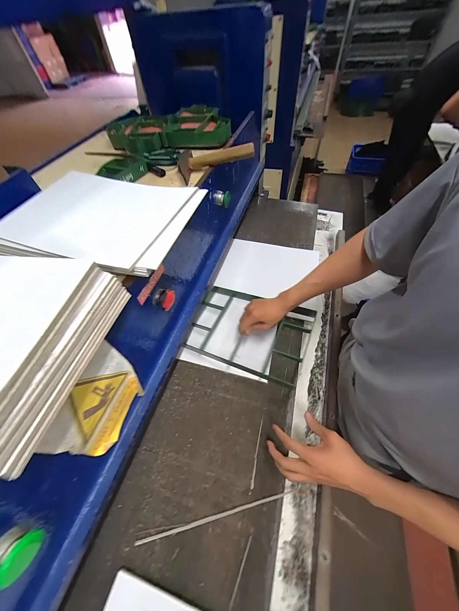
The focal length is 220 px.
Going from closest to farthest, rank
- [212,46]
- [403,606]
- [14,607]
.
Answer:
[14,607] → [212,46] → [403,606]

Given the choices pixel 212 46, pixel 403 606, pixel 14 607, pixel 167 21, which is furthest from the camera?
pixel 403 606

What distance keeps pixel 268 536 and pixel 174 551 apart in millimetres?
165

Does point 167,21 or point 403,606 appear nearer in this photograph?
point 167,21

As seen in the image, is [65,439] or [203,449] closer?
[65,439]

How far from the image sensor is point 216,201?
1.838ft

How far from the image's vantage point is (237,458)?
45.8cm

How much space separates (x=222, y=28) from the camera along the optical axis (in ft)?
2.007

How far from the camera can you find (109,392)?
1.052ft

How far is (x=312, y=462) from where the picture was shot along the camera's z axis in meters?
0.374

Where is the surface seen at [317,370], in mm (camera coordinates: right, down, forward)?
(231, 171, 580)

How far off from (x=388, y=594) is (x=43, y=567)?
1368 mm

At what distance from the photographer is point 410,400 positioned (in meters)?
0.260

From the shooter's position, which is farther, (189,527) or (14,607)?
(189,527)

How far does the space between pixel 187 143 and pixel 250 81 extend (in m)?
0.775

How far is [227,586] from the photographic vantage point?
36.2cm

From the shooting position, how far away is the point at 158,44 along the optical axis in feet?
2.072

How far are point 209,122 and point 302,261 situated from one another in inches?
19.47

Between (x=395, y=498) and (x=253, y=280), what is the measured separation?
2.118ft

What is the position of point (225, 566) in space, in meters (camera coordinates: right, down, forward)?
(-0.007, 0.441, 0.376)

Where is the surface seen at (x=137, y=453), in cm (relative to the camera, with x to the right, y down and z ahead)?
(-19.2, 30.8, 46.4)

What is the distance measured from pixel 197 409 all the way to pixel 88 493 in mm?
232

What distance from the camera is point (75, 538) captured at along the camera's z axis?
1.002ft
